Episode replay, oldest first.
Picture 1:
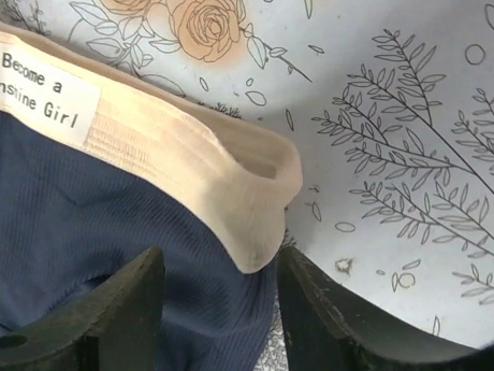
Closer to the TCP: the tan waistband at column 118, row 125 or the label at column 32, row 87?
the tan waistband
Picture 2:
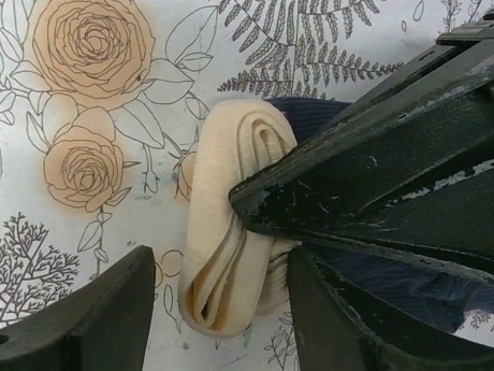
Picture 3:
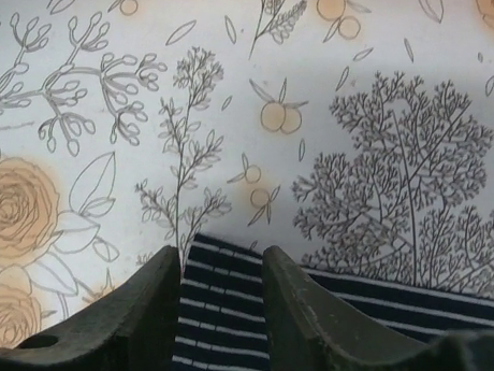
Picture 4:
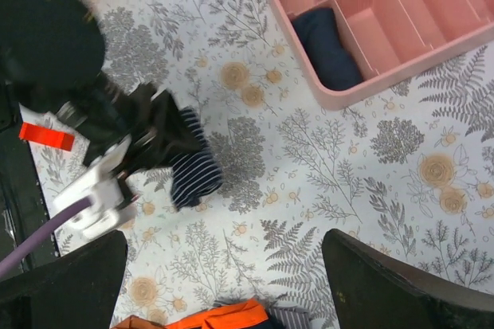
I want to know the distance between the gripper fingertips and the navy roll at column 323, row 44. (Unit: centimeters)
33.7 cm
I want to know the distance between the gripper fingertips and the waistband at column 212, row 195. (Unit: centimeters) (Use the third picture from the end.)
2.1 cm
